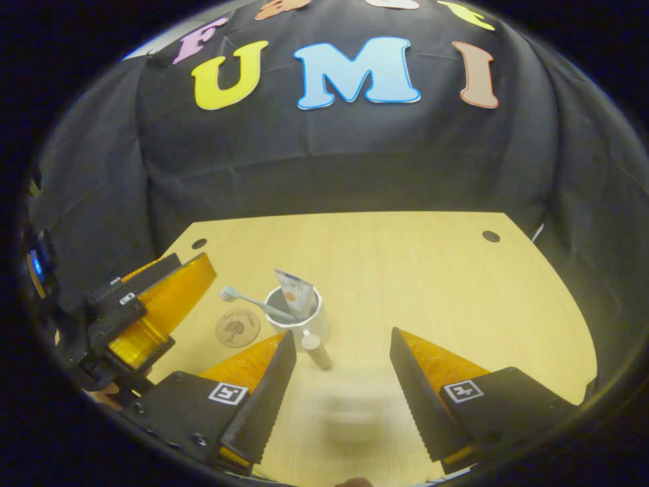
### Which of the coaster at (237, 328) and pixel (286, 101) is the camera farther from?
Farther: pixel (286, 101)

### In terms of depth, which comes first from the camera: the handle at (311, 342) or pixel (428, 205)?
The handle at (311, 342) is in front.

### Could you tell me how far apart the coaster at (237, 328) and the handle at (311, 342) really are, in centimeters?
Best guess: 20 cm.

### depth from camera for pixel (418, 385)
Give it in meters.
0.07 m, roughly.

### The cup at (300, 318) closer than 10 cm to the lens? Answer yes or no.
No

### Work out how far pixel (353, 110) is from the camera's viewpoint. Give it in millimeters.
Depth: 506 mm.

